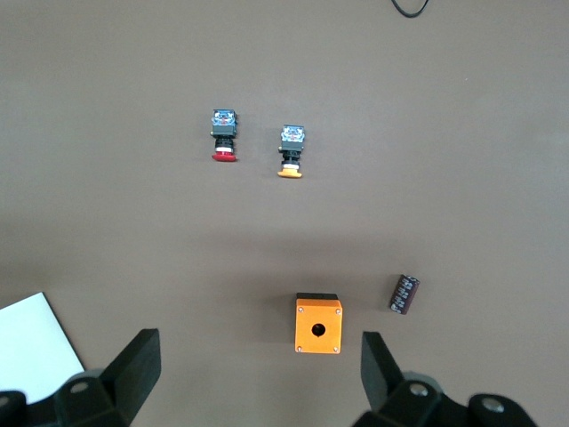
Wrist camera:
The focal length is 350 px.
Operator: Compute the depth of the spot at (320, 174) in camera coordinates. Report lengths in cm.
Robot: 57.6
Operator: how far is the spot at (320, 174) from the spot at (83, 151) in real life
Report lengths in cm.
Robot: 40.3
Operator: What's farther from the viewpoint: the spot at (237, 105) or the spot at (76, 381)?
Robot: spot at (237, 105)
